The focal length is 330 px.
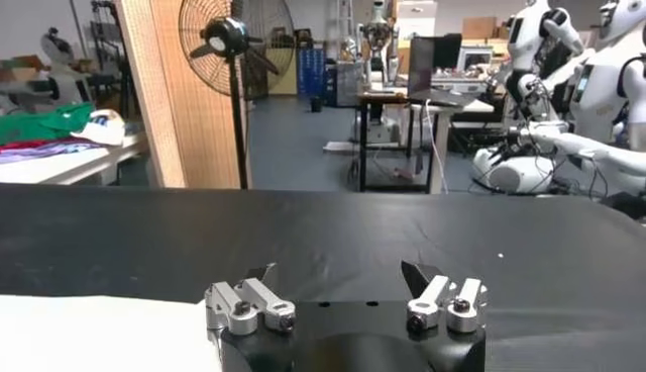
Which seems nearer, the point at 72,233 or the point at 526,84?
the point at 72,233

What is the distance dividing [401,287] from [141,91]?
99.4cm

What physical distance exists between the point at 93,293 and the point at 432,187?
1.58 m

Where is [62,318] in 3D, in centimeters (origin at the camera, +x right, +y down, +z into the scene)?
(-26.9, 13.1, 33.8)

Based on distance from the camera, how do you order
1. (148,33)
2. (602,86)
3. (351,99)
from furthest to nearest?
(351,99), (602,86), (148,33)

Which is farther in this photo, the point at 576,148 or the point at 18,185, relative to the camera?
the point at 576,148

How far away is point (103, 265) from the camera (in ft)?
1.39

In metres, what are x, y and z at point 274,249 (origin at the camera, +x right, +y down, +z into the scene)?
(-0.069, 0.078, 0.451)

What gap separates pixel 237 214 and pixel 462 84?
3.06m

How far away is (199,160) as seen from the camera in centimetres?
198.8

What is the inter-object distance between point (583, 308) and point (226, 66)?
1.68 m

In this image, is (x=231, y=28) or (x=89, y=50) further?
(x=89, y=50)

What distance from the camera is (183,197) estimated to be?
60.6 centimetres

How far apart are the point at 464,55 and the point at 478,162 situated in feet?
9.06

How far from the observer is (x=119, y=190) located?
2.104ft

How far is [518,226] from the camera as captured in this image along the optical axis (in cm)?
49.3

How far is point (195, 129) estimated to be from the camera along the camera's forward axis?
191.9 centimetres

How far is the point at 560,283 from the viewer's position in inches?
14.84

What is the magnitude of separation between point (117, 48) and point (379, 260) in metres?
5.15

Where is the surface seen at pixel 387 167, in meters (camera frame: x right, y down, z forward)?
(0.577, -0.219, 3.092)

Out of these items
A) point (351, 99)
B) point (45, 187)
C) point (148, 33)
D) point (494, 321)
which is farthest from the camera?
point (351, 99)

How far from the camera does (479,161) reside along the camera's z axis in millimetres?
2598

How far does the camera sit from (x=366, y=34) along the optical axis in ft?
12.39
